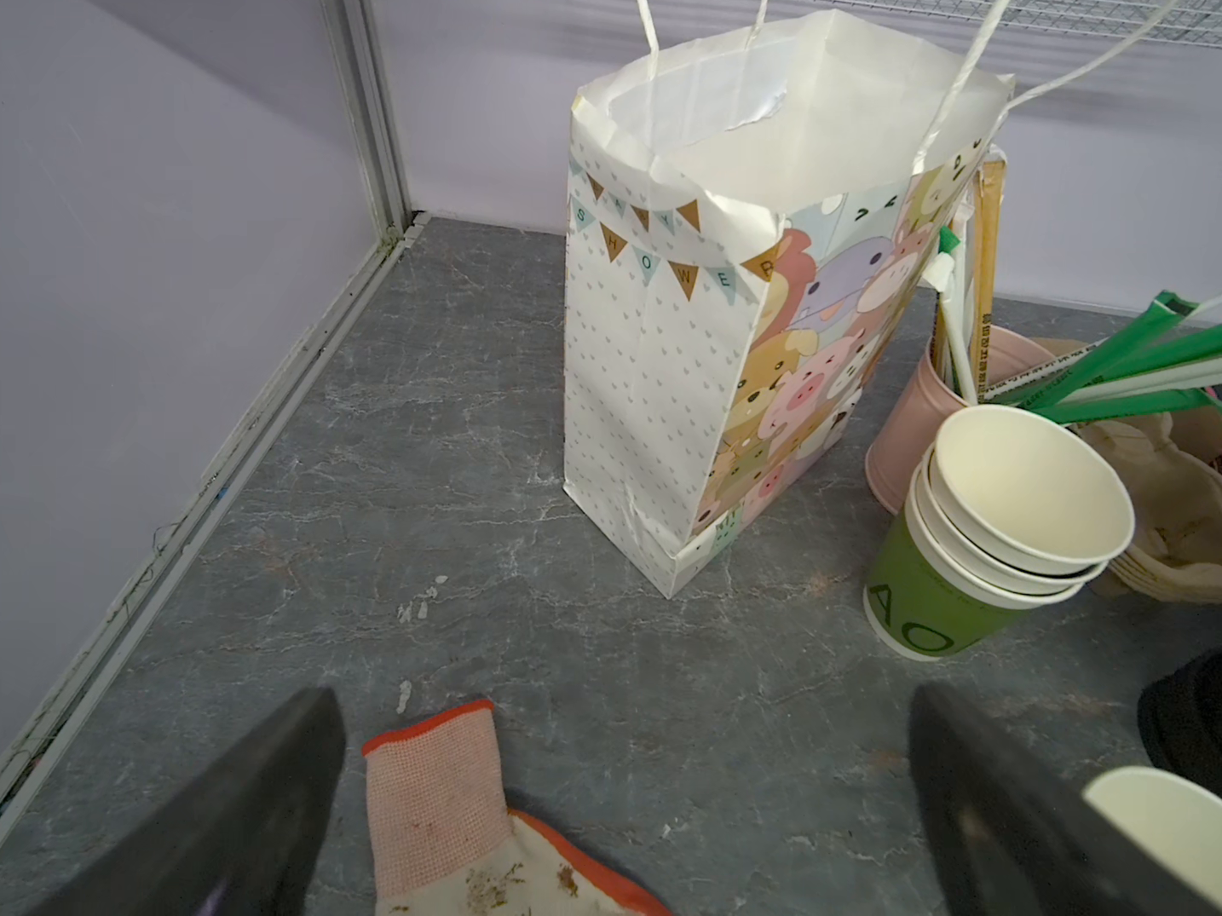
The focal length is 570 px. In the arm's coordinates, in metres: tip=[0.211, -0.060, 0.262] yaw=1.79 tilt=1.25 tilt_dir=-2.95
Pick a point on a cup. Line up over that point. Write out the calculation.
Cup: at (928, 402)
Where the gripper would land: (567, 904)
Gap right in the image ≈ 0.224 m
Gap up in the image ≈ 0.231 m
Image right, in the arm's axes = (cos(yaw), sin(yaw)) = (cos(1.79), sin(1.79)) = (-0.217, 0.976)
Image up, in the arm's axes = (-sin(yaw), cos(yaw)) = (-0.976, -0.217)
Move = gap right × image right + gap up × image up = 0.224 × (-0.217, 0.976) + 0.231 × (-0.976, -0.217) = (-0.274, 0.168) m
New position = tip + move = (0.211, -0.060) + (-0.274, 0.168) = (-0.063, 0.108) m
Length of the move = √((-0.274)² + 0.168²) = 0.321 m
Lined up before moving (within 0.02 m)? 0.321 ≥ 0.02, so no
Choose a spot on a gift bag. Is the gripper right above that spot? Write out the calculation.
Gift bag: at (775, 158)
Where the gripper would land: (567, 904)
Gap right in the image ≈ 0.119 m
Gap up in the image ≈ 0.350 m
Image right, in the arm's axes = (cos(yaw), sin(yaw)) = (cos(1.79), sin(1.79)) = (-0.217, 0.976)
Image up, in the arm's axes = (-sin(yaw), cos(yaw)) = (-0.976, -0.217)
Move = gap right × image right + gap up × image up = 0.119 × (-0.217, 0.976) + 0.350 × (-0.976, -0.217) = (-0.367, 0.040) m
New position = tip + move = (0.211, -0.060) + (-0.367, 0.040) = (-0.156, -0.020) m
Length of the move = √((-0.367)² + 0.040²) = 0.369 m
Lined up (within 0.02 m)? 0.369 ≥ 0.02, so no
